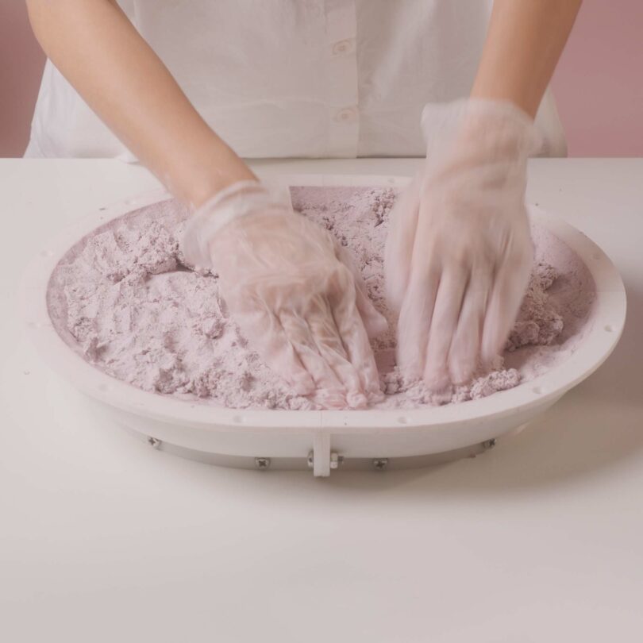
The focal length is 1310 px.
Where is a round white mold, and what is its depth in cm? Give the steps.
Position in the image: (325, 426)
Opposite edges: (44, 360), (583, 379)
Apparent size = √((583 − 44)² + (379 − 360)²) = 539 px
Actual size ≈ 35.1 cm
Depth = focal length × actual size / apparent size = 1310 × 35.1 / 539 = 85.3 cm
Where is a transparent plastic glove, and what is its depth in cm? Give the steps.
Position in the image: (461, 240)
Opposite edges: (437, 388), (485, 102)
Apparent size = √((485 − 437)² + (388 − 102)²) = 290 px
Actual size ≈ 20.5 cm
Depth = focal length × actual size / apparent size = 1310 × 20.5 / 290 = 92.6 cm
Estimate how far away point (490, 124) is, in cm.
94.9
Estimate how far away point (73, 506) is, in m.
0.863
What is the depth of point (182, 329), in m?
0.940
